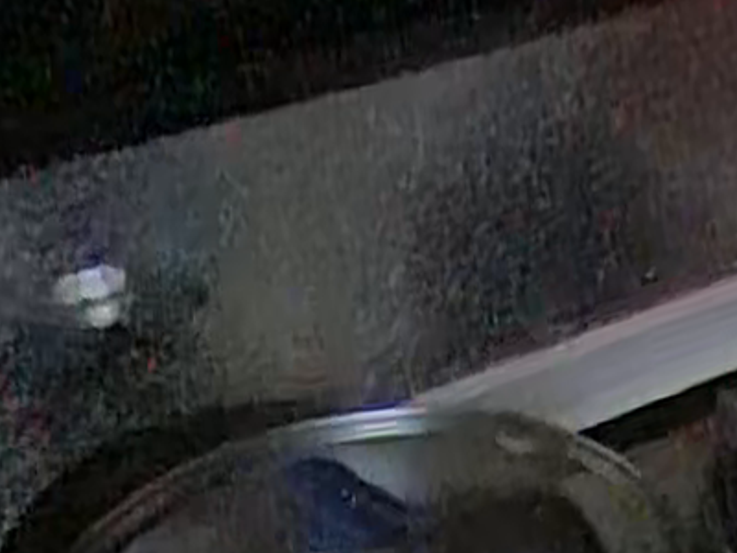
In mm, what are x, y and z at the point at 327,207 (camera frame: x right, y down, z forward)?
(-25, -41, 867)

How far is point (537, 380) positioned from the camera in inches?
45.19

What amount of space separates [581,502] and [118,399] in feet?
1.037

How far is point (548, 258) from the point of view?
1038 mm

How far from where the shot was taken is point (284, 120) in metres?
0.758

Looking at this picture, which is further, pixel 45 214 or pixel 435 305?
pixel 435 305

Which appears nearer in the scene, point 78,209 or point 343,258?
point 78,209

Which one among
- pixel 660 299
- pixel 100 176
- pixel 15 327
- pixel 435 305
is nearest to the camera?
pixel 100 176

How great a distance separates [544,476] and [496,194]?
0.612 ft

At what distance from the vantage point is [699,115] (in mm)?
1038

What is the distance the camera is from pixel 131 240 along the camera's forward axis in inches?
34.10

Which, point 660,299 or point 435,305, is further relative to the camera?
point 660,299

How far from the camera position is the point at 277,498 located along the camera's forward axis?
0.883 m

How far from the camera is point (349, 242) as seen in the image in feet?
2.975

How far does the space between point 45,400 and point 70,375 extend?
2.5 centimetres

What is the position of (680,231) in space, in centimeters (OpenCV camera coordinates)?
(24.7, -3.5, 115.8)

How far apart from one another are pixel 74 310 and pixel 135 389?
93 mm

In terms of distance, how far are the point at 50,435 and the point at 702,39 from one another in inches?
19.54

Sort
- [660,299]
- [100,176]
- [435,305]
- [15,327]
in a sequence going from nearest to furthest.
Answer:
[100,176] → [15,327] → [435,305] → [660,299]

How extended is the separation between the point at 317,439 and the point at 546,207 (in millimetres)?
226

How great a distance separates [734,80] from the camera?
3.279ft

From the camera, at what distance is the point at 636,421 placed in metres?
1.124

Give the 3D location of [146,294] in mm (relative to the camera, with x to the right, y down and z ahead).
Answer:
(-140, 11, 916)
